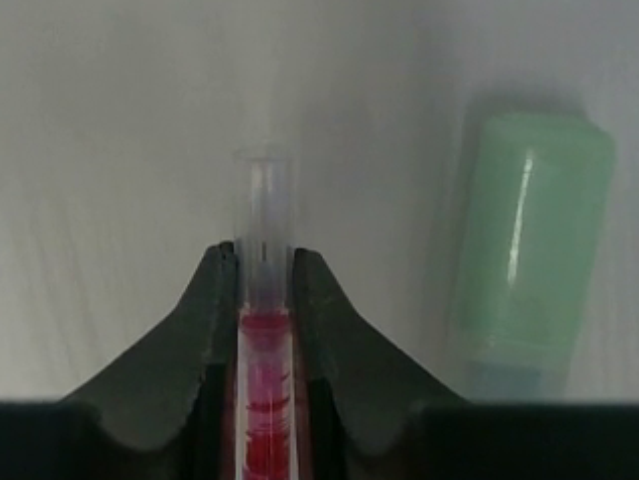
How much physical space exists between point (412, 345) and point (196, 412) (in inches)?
3.70

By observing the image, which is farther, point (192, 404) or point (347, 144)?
point (347, 144)

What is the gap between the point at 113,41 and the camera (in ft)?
0.491

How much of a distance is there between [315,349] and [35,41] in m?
0.093

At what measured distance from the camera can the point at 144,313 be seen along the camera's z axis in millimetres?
164

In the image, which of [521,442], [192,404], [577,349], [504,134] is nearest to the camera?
[521,442]

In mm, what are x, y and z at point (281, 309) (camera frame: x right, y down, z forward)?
(-7, 12, 142)

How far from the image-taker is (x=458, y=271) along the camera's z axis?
156mm

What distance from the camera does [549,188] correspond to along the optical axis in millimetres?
142

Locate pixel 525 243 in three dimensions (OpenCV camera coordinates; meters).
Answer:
(0.037, 0.000, 0.145)

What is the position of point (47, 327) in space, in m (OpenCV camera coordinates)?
(-0.057, 0.018, 0.165)

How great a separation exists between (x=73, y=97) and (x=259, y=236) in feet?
0.154

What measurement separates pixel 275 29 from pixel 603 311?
86 millimetres

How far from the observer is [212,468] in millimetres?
83

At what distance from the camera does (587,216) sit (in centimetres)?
14.3

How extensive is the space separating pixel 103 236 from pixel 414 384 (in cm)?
9.3

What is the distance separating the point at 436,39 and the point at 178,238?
0.212 feet

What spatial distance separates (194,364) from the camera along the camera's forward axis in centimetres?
9.1

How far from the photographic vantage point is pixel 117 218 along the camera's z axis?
0.522 ft

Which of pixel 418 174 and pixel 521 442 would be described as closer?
pixel 521 442

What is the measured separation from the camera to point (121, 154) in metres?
0.156

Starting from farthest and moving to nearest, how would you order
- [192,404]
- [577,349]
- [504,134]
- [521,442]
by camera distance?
1. [577,349]
2. [504,134]
3. [192,404]
4. [521,442]

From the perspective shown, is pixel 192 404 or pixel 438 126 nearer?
pixel 192 404
